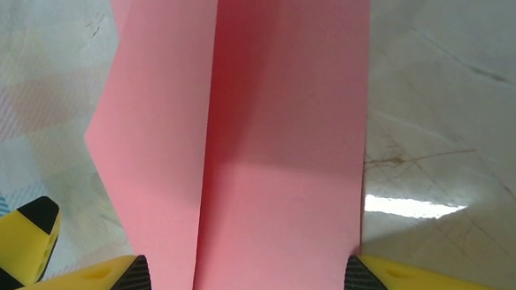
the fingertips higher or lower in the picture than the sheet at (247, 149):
lower
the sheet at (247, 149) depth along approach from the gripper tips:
1 in
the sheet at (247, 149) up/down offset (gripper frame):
1 in up
